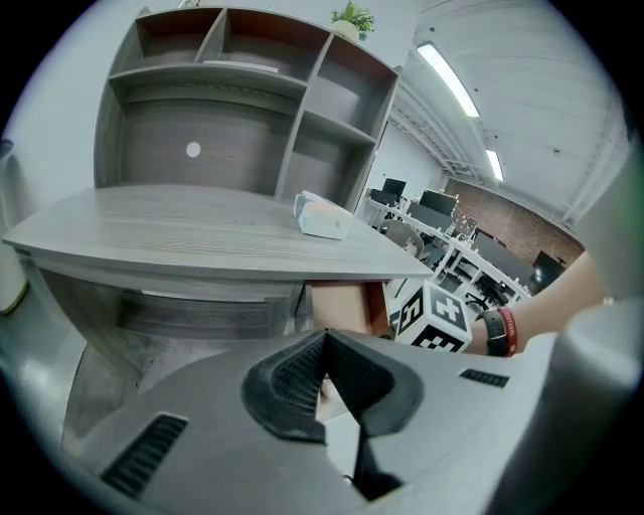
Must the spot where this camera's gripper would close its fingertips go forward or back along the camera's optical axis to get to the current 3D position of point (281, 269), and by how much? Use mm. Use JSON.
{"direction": "forward", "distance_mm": 47}

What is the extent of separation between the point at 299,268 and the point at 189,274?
0.113 m

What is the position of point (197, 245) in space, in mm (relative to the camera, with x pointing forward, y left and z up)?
(143, 139, 12)

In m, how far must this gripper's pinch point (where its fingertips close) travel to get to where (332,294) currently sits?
0.210

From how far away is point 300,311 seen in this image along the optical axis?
242 millimetres

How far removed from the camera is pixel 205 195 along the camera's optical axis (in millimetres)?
304

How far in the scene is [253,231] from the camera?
0.693 feet

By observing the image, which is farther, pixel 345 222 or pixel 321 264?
pixel 345 222

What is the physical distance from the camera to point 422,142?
8.478 ft

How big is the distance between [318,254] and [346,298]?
0.166m

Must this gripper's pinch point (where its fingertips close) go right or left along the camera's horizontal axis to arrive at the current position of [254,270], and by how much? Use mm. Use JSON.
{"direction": "left", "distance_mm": 75}

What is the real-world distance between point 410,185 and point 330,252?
4.201m

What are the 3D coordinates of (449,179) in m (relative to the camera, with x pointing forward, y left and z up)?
(3.401, -3.752, 2.281)

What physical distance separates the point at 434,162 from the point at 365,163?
4.462 metres

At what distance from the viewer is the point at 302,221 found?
0.253 metres

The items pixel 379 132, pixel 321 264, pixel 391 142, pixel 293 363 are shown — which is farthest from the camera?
pixel 391 142

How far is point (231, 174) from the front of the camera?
41.2 centimetres

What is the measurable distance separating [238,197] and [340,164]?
0.378 meters

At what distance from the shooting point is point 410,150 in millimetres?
2810

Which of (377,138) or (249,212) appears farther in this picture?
(377,138)

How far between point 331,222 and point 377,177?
346.8 centimetres

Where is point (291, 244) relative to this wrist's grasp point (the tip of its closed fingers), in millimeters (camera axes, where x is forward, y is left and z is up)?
(100, 50, 70)

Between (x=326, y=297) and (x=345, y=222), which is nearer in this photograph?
(x=345, y=222)

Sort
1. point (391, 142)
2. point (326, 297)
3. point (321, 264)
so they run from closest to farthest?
point (321, 264), point (326, 297), point (391, 142)

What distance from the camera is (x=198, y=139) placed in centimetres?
31.6

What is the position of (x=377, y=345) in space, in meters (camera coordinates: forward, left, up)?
(0.078, -0.033, -0.052)

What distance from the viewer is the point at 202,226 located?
180 millimetres
